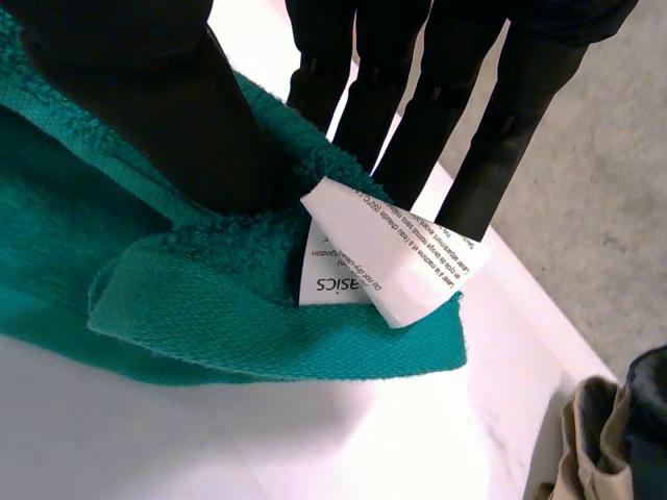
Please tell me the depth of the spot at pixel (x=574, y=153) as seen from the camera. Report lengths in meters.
0.537
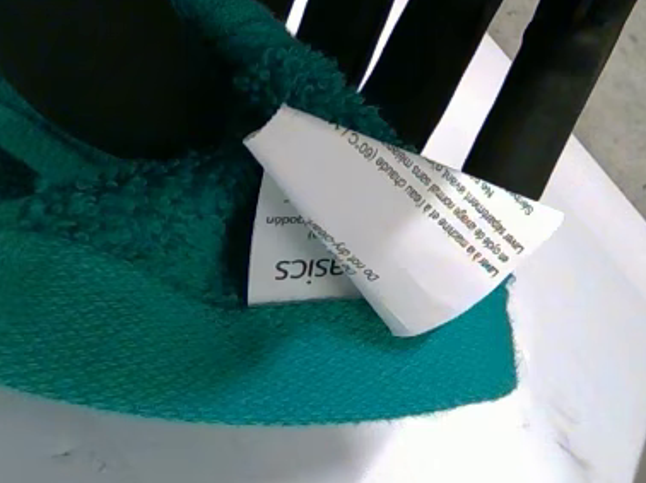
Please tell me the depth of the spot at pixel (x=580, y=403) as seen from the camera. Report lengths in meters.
0.289
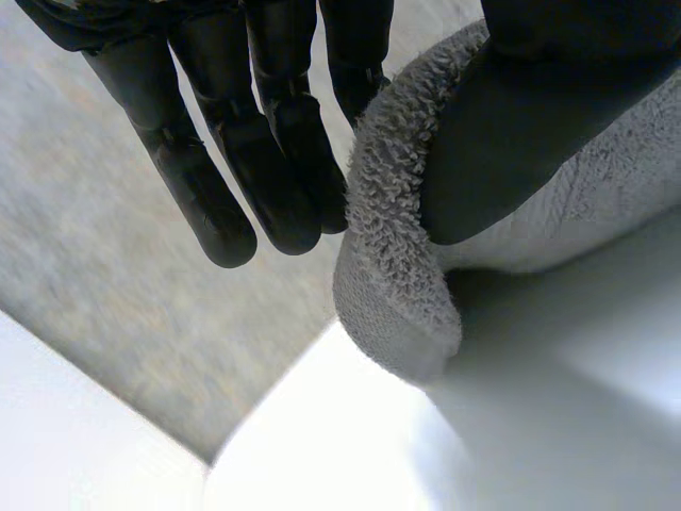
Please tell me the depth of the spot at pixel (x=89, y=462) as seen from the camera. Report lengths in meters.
0.428
